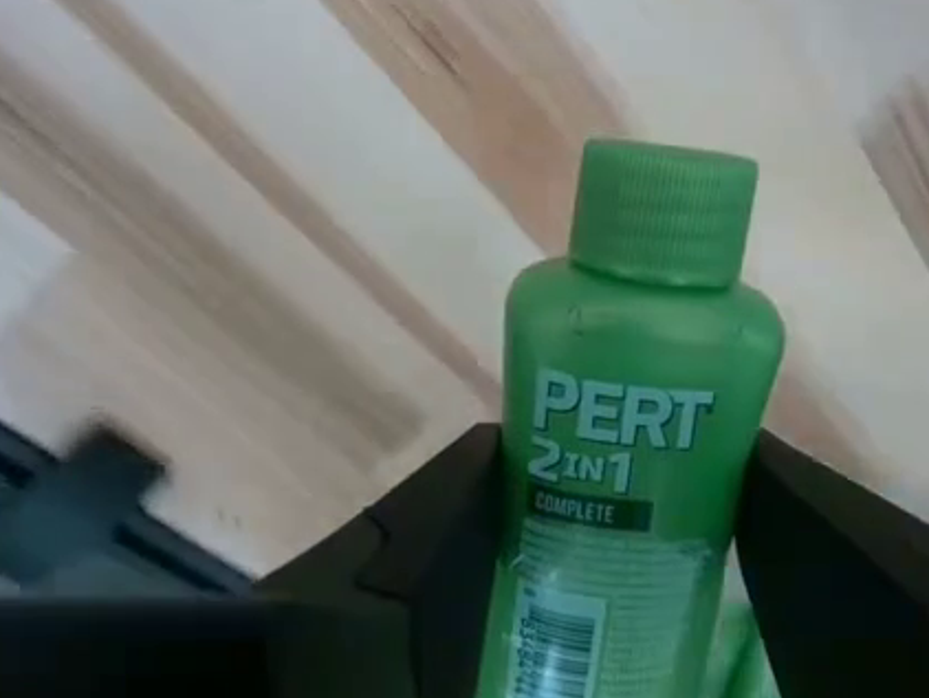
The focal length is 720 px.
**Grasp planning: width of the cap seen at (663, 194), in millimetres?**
I'd estimate 21 mm.

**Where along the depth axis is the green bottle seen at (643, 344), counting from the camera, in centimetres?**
Its depth is about 8.1 cm.

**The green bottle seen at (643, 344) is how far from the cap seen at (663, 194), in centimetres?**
Around 1.7 cm, point to point.

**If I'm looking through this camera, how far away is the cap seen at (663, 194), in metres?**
Around 0.082 m.

